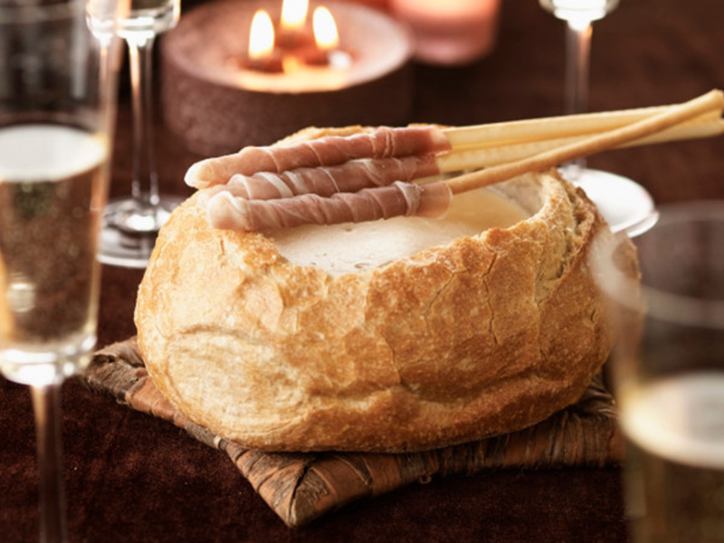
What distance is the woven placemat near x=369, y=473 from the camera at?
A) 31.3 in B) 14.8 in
A
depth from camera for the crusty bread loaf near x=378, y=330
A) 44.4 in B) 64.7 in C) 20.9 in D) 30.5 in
D
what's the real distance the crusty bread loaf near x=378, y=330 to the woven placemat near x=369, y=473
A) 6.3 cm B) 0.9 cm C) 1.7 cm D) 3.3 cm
A
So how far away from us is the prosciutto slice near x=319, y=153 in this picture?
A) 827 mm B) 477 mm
A
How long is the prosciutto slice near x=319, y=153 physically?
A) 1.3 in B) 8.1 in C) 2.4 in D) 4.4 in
D
